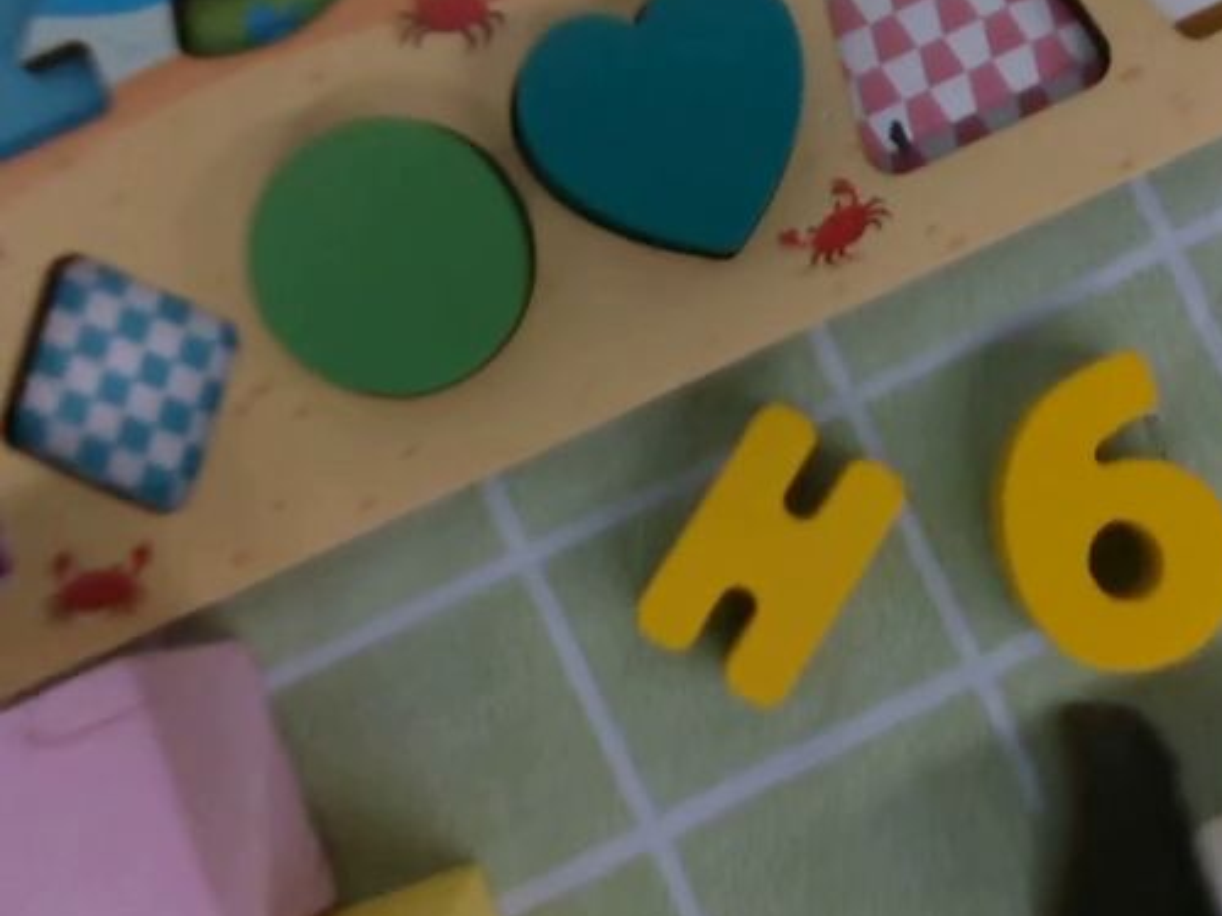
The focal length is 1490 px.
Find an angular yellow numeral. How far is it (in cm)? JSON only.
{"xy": [772, 549], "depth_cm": 18.2}
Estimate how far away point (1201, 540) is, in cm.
18.5
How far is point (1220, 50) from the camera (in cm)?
19.0
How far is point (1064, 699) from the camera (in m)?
0.192
